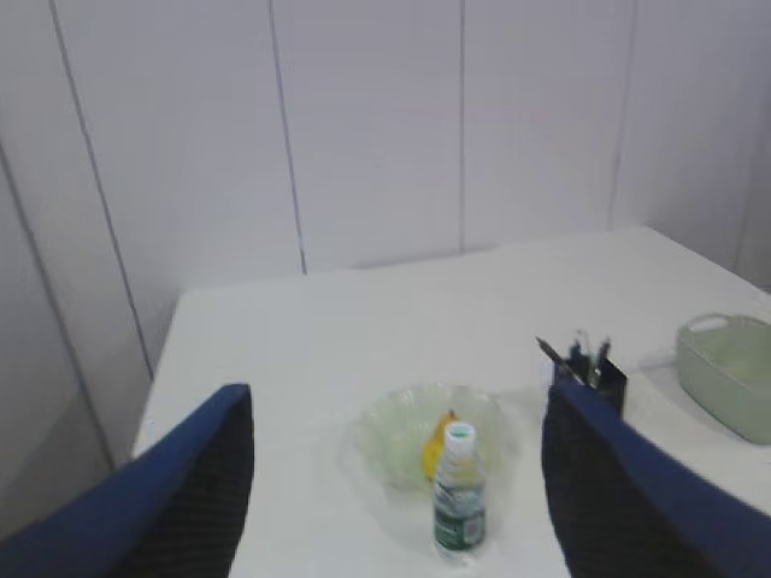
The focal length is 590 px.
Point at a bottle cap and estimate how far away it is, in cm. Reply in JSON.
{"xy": [459, 434], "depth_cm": 61.8}
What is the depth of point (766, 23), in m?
1.364
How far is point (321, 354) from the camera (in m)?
1.105
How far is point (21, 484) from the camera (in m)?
1.198
